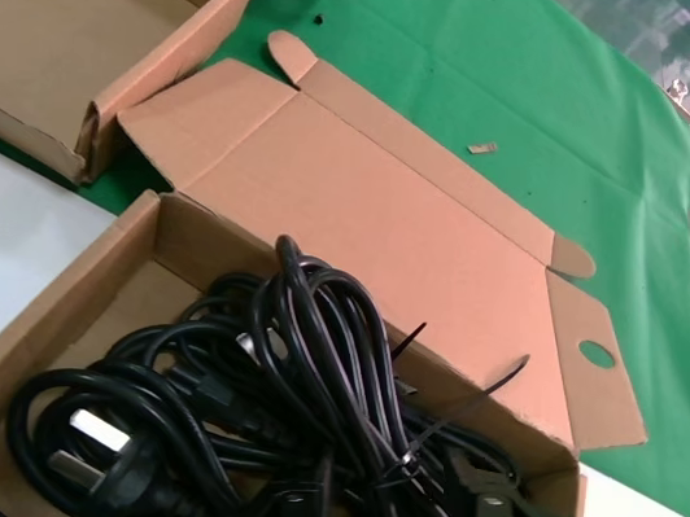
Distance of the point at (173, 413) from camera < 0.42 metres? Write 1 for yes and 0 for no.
1
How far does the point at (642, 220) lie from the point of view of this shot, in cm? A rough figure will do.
It's 50 centimetres away.
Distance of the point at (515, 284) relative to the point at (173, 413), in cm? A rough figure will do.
My estimate is 24 centimetres.
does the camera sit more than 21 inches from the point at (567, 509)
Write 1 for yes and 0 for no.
0
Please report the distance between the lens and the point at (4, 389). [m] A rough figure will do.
It's roughly 0.18 metres from the lens.
